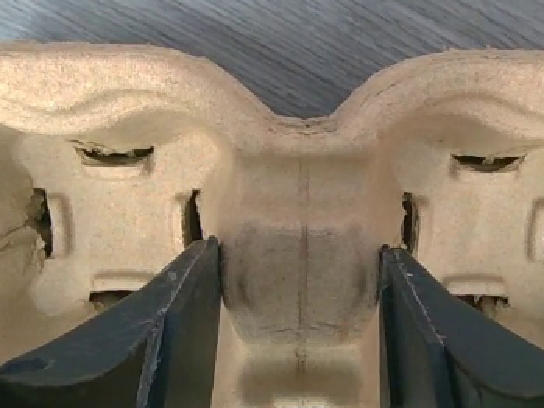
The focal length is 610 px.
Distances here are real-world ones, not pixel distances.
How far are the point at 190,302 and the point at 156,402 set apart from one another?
2.5 centimetres

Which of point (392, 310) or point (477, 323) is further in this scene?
point (392, 310)

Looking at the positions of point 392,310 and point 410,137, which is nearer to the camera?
point 392,310

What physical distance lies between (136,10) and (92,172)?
5.5 centimetres

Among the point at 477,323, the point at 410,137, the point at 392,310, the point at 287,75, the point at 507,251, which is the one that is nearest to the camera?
the point at 477,323

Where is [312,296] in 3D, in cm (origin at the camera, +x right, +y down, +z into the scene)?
(0.9, 2.1, 14.1)

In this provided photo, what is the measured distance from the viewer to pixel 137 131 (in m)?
0.151

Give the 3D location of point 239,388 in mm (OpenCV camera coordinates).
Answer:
(-8, 45, 151)

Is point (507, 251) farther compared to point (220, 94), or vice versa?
point (507, 251)

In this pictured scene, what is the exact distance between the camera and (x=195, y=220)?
18.5cm

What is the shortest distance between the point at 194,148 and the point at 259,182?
1.49 inches

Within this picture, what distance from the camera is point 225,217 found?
0.475ft

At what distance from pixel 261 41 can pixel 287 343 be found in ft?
0.322

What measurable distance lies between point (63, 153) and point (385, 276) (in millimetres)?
98

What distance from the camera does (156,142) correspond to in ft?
0.545

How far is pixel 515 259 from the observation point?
17.6 cm

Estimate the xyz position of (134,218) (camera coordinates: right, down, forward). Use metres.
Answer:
(-0.040, 0.004, 0.181)

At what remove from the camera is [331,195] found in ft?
0.449

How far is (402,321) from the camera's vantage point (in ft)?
0.372

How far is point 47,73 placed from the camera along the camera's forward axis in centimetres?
13.2

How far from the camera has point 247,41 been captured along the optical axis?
7.65 inches

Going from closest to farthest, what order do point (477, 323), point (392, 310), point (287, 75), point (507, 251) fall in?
point (477, 323), point (392, 310), point (507, 251), point (287, 75)

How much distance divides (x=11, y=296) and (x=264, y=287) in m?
0.080
